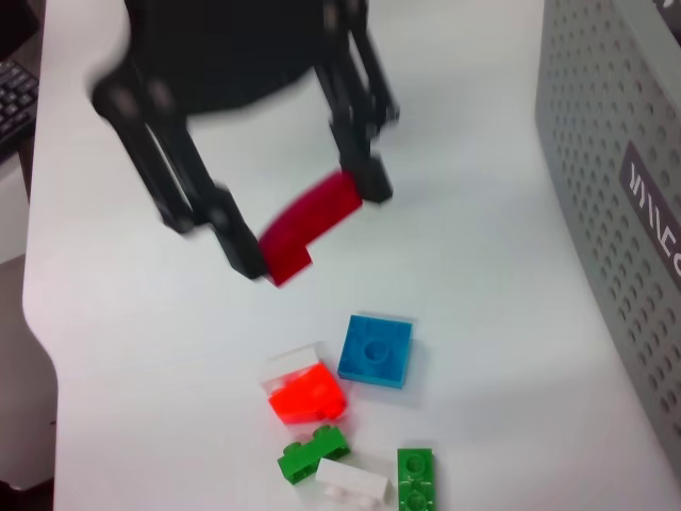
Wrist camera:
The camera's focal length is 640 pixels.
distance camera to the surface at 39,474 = 40 in
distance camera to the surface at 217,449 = 12 in
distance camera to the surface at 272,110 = 16 in
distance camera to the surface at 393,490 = 11 in
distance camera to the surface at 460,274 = 13 in
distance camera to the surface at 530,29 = 16 in
